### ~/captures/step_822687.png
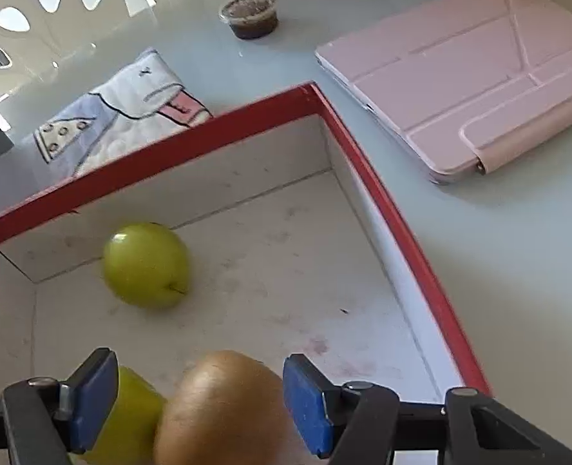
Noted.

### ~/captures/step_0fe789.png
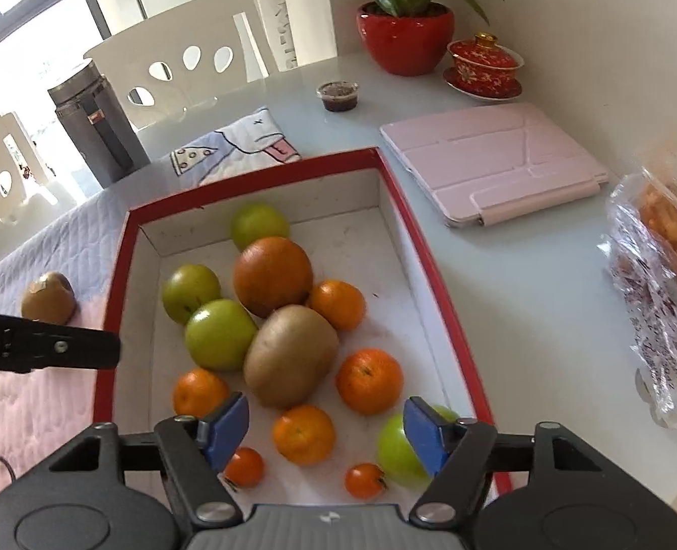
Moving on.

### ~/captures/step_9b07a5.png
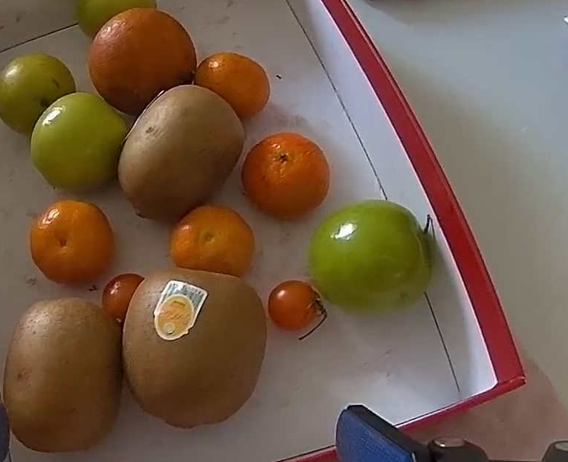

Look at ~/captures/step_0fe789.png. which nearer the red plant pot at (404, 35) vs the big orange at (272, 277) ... The big orange.
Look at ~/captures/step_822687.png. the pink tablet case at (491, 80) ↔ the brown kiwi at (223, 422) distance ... 30.2cm.
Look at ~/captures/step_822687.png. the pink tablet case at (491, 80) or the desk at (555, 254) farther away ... The pink tablet case.
